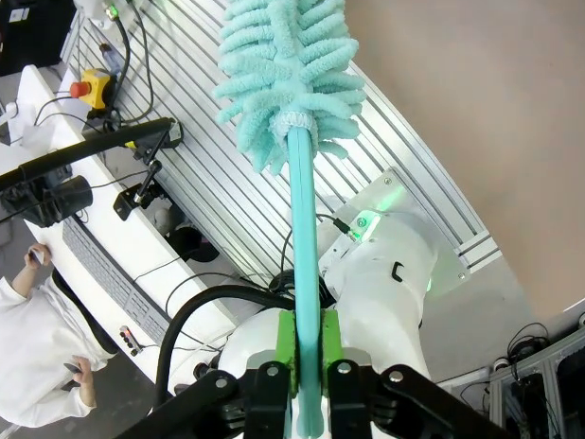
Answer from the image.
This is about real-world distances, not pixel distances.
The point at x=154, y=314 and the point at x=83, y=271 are 12.2 inches apart.
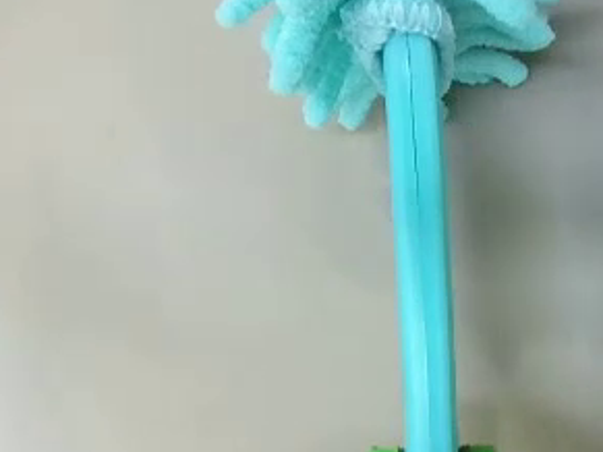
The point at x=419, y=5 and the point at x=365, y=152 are 3.6 inches apart.
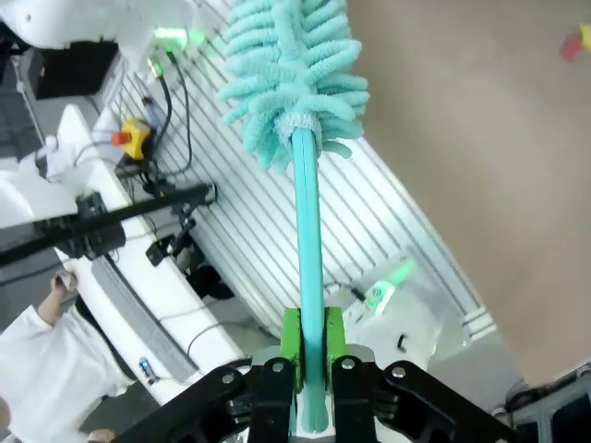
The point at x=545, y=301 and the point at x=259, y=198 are 21.1 inches apart.
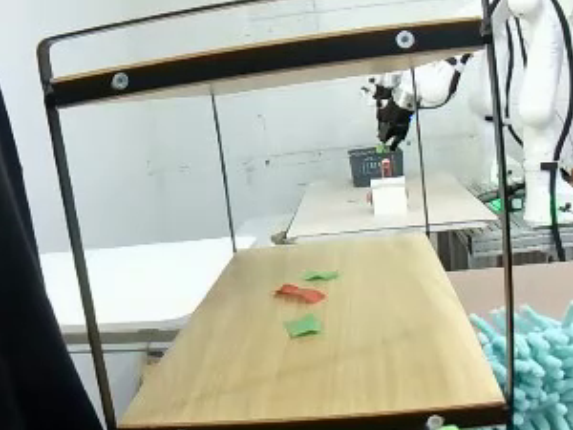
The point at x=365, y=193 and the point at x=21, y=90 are 48.4 inches apart.
